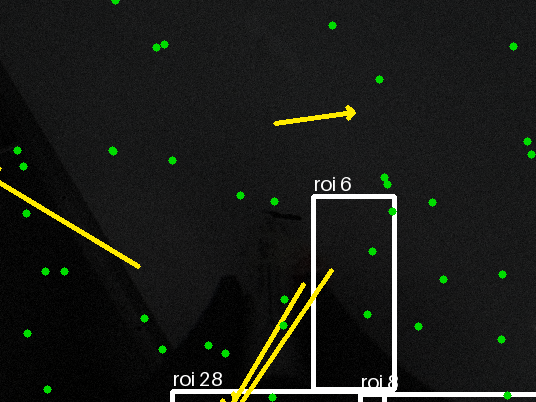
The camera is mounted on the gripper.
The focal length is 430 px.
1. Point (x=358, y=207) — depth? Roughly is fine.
Depth: 18 centimeters.
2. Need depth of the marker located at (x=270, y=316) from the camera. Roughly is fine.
10 centimeters, roughly.
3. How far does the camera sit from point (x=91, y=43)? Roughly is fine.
Its depth is about 25 centimeters.
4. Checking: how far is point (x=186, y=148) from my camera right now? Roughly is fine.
About 22 centimeters.
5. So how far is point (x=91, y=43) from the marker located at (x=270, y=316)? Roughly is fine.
Best guess: 22 centimeters.
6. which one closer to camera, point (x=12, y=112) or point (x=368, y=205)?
Point (x=368, y=205) is nearer.
